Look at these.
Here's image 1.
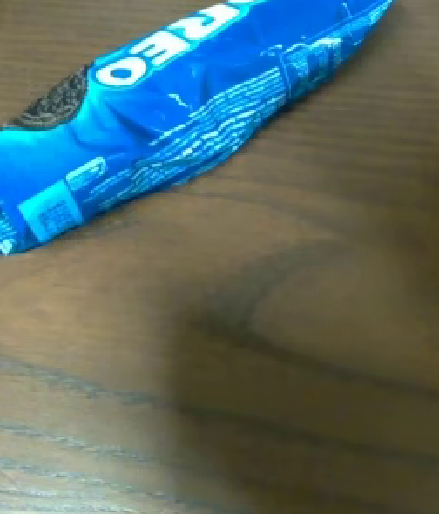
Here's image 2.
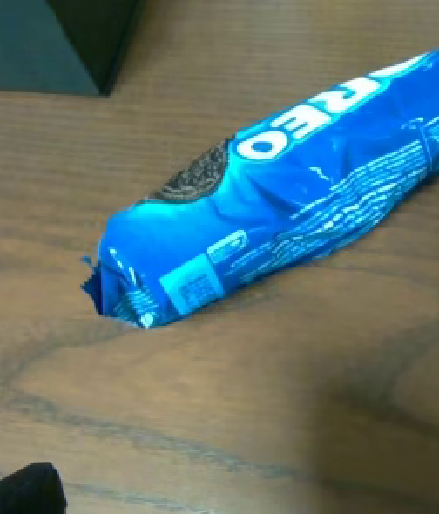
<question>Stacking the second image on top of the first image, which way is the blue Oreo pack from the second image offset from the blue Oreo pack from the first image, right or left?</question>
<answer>right</answer>
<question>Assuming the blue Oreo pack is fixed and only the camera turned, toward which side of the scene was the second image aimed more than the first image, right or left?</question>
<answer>left</answer>
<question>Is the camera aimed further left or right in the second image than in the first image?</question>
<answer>left</answer>
